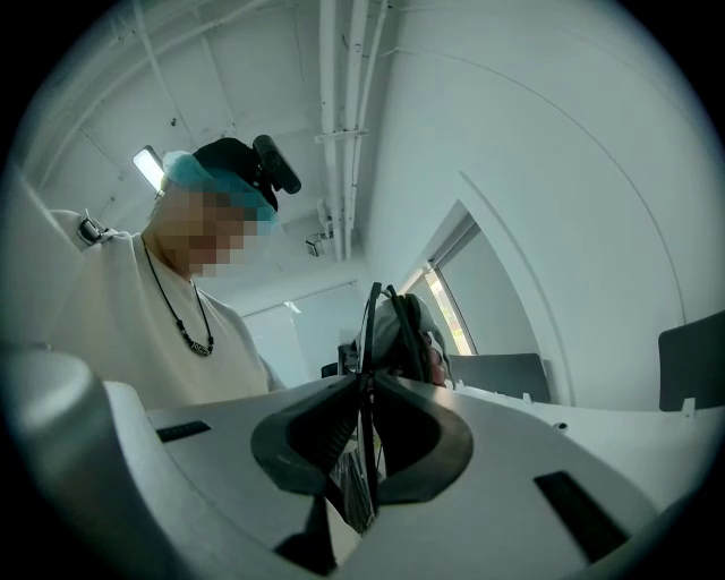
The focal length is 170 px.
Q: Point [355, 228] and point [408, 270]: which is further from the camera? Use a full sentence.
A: In this photo, of point [355, 228] and point [408, 270], the more distant one is point [355, 228].
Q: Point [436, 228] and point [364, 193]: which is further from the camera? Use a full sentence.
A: In this photo, of point [436, 228] and point [364, 193], the more distant one is point [364, 193].
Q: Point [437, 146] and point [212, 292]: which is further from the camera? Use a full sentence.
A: In this photo, of point [437, 146] and point [212, 292], the more distant one is point [212, 292].
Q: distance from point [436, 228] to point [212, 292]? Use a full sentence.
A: Point [212, 292] lies at a distance from point [436, 228] of about 12 ft.
